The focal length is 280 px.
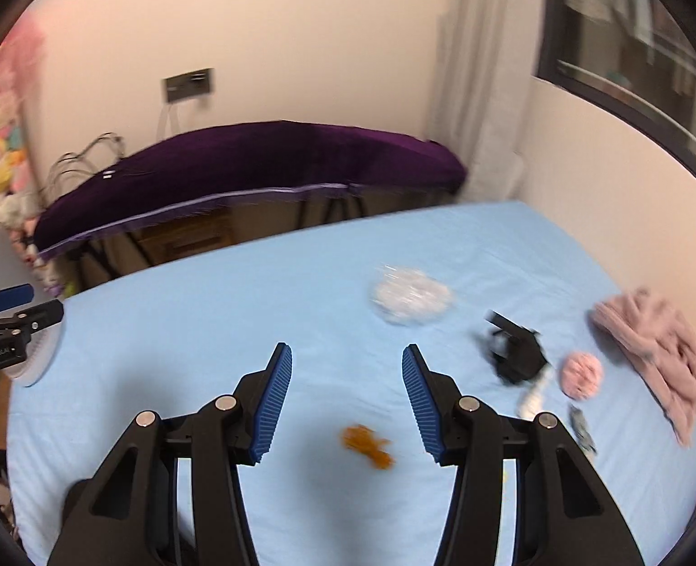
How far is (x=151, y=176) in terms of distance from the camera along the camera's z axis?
0.558 meters

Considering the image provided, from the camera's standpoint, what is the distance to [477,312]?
0.473 m

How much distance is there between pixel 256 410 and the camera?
76 millimetres

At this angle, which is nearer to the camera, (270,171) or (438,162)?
(270,171)

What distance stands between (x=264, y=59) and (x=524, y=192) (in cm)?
105.6

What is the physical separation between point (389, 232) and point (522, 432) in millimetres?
598

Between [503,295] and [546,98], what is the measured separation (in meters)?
0.786

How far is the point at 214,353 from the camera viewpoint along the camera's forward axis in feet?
1.267

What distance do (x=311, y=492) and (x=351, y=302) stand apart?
310mm

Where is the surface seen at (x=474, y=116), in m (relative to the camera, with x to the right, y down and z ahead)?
(0.458, -0.598, 0.796)

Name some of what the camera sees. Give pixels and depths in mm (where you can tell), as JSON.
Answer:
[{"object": "orange scrap", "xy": [367, 444], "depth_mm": 305}, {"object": "clear wrap", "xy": [410, 302]}, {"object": "pink blanket", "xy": [650, 352]}]

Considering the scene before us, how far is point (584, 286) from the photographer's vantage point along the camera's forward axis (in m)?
0.550

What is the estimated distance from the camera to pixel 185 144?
2.095 ft

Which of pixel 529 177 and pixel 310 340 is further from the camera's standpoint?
pixel 529 177

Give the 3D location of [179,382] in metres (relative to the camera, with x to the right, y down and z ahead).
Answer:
(-0.254, 0.150, 0.344)

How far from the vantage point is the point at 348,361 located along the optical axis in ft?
1.299

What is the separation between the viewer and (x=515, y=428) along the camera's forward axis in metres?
0.068

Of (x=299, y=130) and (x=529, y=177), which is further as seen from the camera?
(x=529, y=177)
